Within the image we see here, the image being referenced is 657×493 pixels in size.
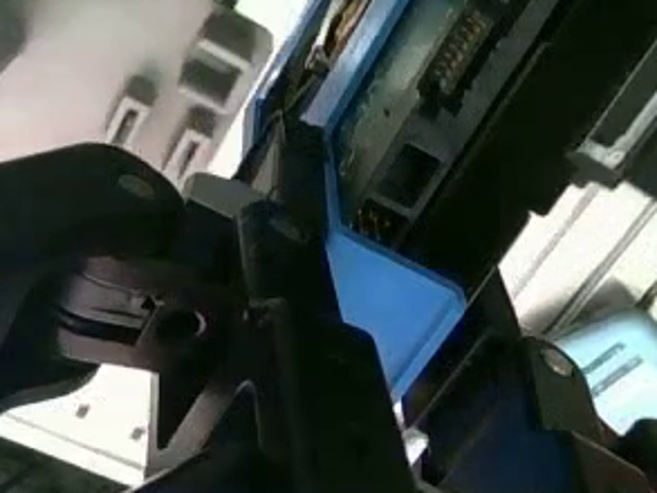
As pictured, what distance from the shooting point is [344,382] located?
0.300 feet

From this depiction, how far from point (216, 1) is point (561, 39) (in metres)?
0.368

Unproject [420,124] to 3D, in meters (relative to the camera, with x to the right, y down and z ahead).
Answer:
(0.014, -0.018, 0.132)

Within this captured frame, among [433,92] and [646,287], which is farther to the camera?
[646,287]

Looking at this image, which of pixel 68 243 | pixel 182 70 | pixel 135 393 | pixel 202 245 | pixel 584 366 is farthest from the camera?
pixel 135 393

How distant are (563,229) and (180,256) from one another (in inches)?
18.13

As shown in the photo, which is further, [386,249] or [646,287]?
[646,287]

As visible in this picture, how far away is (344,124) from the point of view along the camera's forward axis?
15.9 centimetres

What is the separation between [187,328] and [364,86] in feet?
0.210

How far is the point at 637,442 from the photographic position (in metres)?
0.125

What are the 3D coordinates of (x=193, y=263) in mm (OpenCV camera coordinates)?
(-18, 2, 117)

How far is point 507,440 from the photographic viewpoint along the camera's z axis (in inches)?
4.64

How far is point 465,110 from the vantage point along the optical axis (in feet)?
0.429

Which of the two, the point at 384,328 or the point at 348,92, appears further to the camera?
the point at 348,92

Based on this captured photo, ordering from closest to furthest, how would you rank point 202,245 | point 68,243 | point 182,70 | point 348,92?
1. point 68,243
2. point 202,245
3. point 348,92
4. point 182,70

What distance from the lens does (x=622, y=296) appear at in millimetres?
571

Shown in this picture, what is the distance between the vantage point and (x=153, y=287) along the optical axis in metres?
0.109

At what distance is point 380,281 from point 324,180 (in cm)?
2.3

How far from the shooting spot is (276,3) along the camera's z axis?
0.471 meters

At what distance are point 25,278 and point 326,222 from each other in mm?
46

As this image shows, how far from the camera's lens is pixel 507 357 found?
0.429ft

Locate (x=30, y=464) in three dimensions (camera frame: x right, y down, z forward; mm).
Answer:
(-542, 397, 1597)

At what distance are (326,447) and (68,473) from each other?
5.416ft
